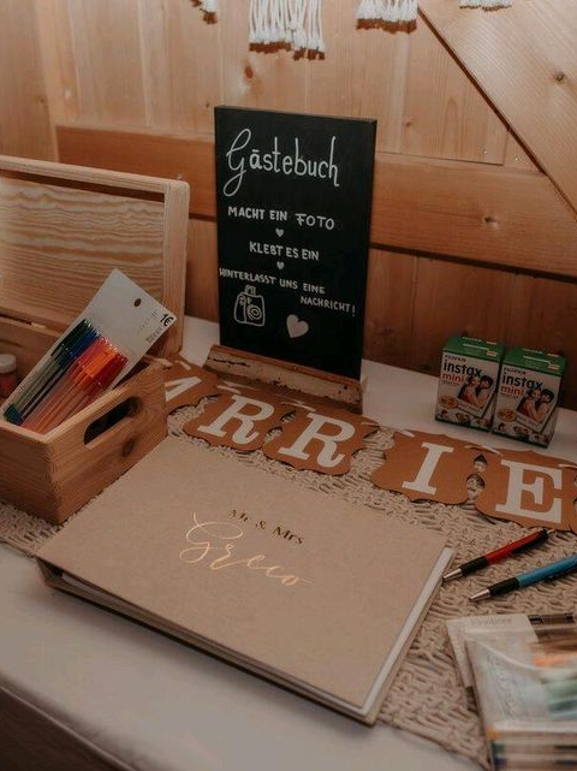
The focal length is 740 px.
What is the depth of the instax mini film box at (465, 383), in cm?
100.2
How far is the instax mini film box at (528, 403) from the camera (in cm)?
96.5
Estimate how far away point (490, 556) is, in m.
0.791
